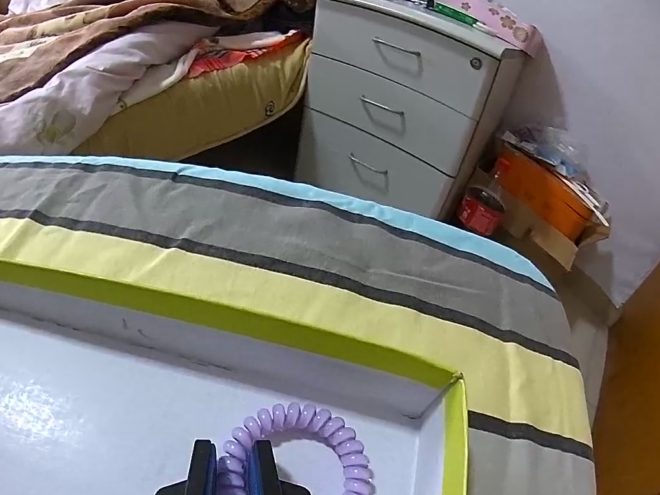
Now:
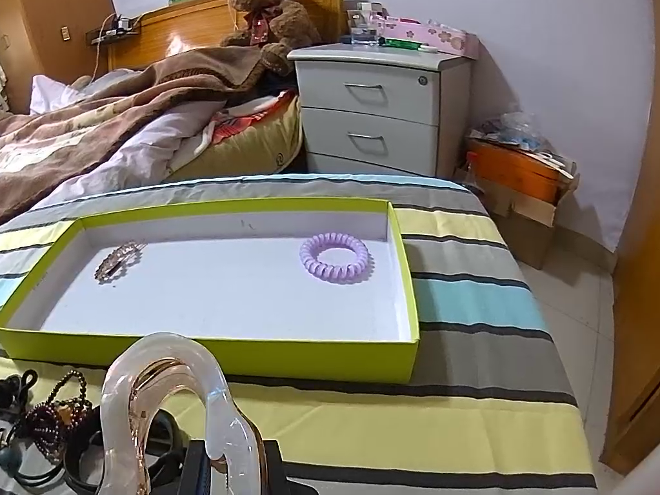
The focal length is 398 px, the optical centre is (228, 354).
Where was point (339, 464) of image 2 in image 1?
out of view
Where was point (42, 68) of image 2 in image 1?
out of view
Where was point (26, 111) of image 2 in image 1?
[4, 11]
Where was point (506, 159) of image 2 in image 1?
[539, 178]
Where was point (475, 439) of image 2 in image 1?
out of view
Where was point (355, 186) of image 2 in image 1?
[380, 238]
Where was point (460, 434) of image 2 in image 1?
out of view
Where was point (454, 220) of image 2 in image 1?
[535, 375]
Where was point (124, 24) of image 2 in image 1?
out of view
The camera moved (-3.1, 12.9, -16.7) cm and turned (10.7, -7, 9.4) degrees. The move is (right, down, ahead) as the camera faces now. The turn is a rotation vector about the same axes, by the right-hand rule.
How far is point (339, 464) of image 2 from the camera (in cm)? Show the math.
Match in image 1: out of view, so can't triangulate
Estimated depth ≈ 17.9 cm
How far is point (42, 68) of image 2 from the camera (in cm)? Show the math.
Match in image 1: out of view, so can't triangulate
Estimated depth ≈ 155.0 cm
